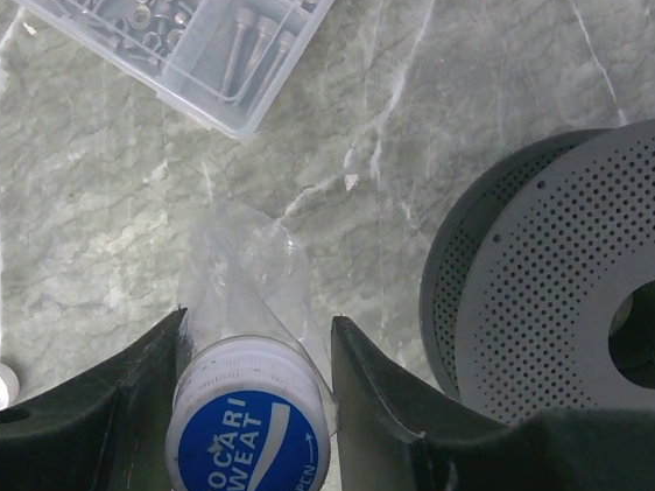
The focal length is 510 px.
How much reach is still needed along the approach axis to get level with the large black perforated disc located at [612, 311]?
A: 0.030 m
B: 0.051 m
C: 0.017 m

B

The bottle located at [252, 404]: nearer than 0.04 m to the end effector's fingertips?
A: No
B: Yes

A

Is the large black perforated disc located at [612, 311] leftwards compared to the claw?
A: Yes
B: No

B

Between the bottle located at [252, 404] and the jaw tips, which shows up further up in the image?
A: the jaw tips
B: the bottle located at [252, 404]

A

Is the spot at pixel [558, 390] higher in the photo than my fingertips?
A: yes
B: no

B

